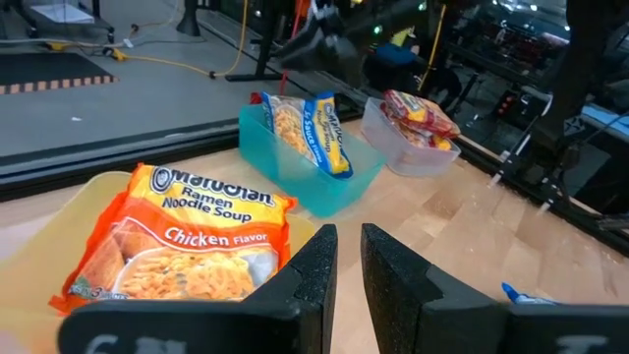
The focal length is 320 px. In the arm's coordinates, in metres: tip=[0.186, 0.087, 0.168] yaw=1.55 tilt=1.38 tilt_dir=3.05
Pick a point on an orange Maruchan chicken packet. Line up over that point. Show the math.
Orange Maruchan chicken packet: pixel (189, 240)
Going straight down, the gripper lands: below the image
Gap right in the image ≈ -0.065 m
Gap up in the image ≈ 0.077 m
Image right, in the arm's axes = (cos(yaw), sin(yaw)) = (cos(1.55), sin(1.55)) = (0.021, 1.000)
Image up, in the arm's axes = (-sin(yaw), cos(yaw)) = (-1.000, 0.021)
Move = gap right * image right + gap up * image up = -0.065 * (0.021, 1.000) + 0.077 * (-1.000, 0.021) = (-0.078, -0.063) m
Goal = tip + move = (0.186, 0.087) + (-0.078, -0.063) = (0.108, 0.024) m
Length of the move = sqrt((-0.078)^2 + (-0.063)^2) = 0.100 m
Lined up already (within 0.02 m)? 0.100 >= 0.02, so no
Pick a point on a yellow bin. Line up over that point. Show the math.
Yellow bin: pixel (35, 270)
Going straight down, the gripper lands: below the image
Gap right in the image ≈ -0.144 m
Gap up in the image ≈ 0.050 m
Image right, in the arm's axes = (cos(yaw), sin(yaw)) = (cos(1.55), sin(1.55)) = (0.021, 1.000)
Image up, in the arm's axes = (-sin(yaw), cos(yaw)) = (-1.000, 0.021)
Move = gap right * image right + gap up * image up = -0.144 * (0.021, 1.000) + 0.050 * (-1.000, 0.021) = (-0.053, -0.143) m
Goal = tip + move = (0.186, 0.087) + (-0.053, -0.143) = (0.133, -0.056) m
Length of the move = sqrt((-0.053)^2 + (-0.143)^2) = 0.153 m
Lined up already (within 0.02 m)? 0.153 >= 0.02, so no
